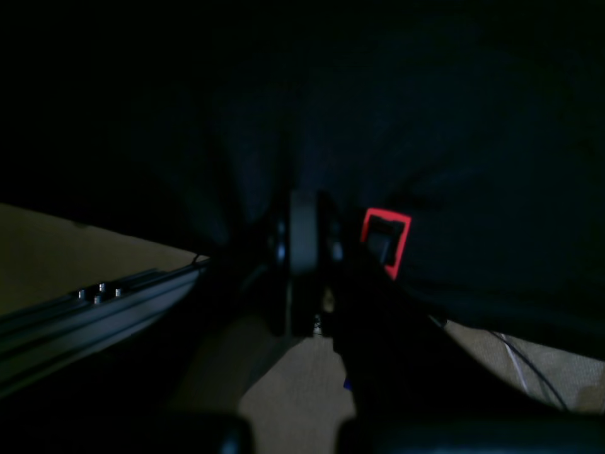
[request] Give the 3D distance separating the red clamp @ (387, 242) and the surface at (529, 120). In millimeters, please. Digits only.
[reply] 103
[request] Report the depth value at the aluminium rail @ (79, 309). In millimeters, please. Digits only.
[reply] 386
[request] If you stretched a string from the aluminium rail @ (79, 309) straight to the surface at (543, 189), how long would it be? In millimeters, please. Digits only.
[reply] 451
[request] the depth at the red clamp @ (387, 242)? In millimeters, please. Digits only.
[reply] 209
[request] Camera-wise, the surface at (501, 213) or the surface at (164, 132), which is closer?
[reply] surface at (501, 213)
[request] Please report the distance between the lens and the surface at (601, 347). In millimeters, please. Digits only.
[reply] 192
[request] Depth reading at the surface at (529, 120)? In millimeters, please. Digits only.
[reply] 191
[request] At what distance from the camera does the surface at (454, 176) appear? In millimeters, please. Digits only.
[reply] 210
